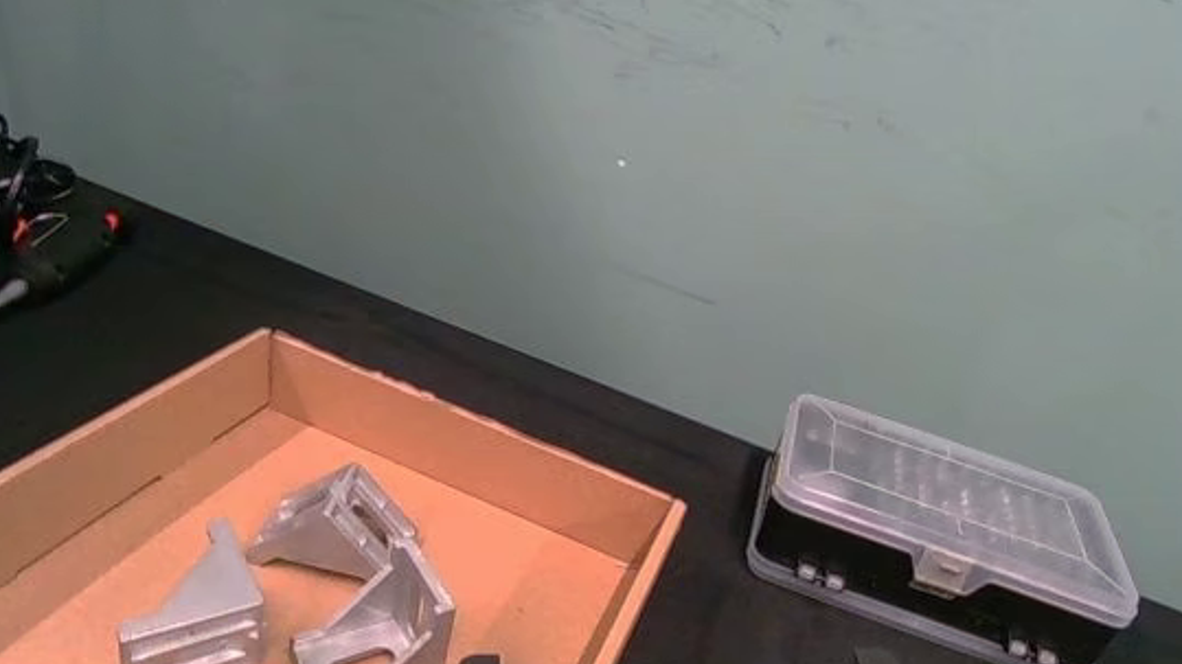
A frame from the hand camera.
- Distance of the box at pixel x=928, y=535 from the lens (meters)?
= 0.357
- How much length does the box at pixel x=928, y=535 have (meters)?
= 0.159
